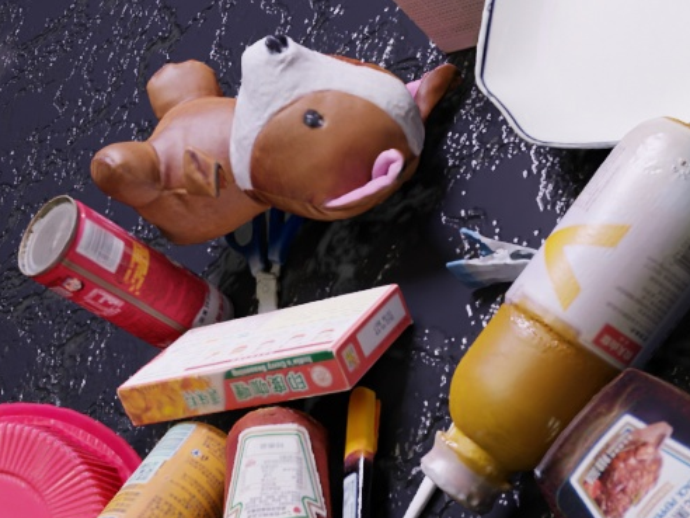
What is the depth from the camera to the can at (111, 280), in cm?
78.7
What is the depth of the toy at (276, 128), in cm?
75.2
